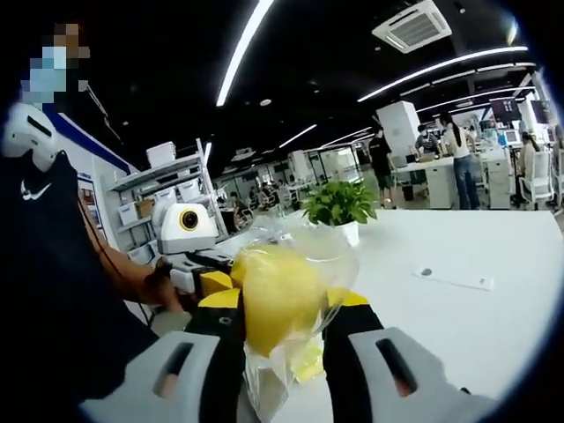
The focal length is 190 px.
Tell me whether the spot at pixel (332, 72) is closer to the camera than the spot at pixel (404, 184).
Yep.
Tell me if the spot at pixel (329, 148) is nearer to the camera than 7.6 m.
Yep.
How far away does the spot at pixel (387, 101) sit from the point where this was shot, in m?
Approximately 4.16 m.
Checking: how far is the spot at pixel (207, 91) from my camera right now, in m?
Approximately 2.29 m.
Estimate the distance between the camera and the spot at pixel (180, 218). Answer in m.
Approximately 0.20 m.
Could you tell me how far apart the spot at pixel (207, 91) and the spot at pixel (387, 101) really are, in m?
Approximately 4.80 m.
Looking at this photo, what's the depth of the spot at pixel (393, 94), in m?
Approximately 3.68 m.
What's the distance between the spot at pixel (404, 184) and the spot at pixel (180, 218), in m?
Approximately 4.65 m.
